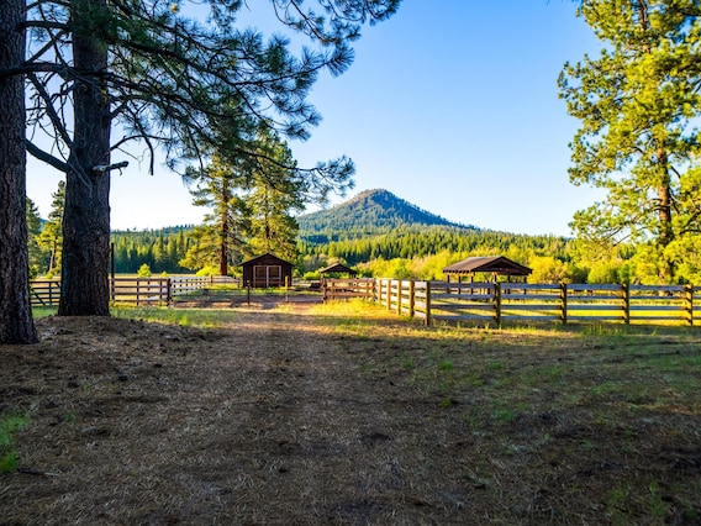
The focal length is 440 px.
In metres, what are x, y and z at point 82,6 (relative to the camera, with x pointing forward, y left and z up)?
(5.43, 3.31, 3.16)

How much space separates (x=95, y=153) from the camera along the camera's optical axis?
9.43 meters

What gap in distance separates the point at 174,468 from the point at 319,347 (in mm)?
5553

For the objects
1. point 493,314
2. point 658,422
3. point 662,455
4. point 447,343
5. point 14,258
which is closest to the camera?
point 662,455

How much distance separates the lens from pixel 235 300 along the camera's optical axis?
77.2ft

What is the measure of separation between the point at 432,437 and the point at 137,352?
514 cm

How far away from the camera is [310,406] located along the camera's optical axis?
4.81m

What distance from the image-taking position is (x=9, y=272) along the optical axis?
233 inches

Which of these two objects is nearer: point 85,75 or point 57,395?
point 57,395

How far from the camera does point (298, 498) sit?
9.24ft

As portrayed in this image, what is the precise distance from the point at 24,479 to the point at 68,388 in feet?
6.76

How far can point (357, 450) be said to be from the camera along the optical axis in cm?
361

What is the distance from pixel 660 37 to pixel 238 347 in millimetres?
12127

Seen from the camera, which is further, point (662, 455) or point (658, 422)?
point (658, 422)

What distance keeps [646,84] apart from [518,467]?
56.6 feet

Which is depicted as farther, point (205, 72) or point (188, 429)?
point (205, 72)

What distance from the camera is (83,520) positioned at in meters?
2.52

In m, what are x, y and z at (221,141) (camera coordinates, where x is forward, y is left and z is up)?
(7.32, 2.15, 2.03)

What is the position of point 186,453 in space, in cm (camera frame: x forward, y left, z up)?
(350, 130, -152)

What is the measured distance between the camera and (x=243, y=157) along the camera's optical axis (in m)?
7.73

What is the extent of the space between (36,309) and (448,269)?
2985 centimetres

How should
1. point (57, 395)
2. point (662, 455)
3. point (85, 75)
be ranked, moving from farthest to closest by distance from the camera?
1. point (85, 75)
2. point (57, 395)
3. point (662, 455)

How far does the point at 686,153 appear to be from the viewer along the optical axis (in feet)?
52.5
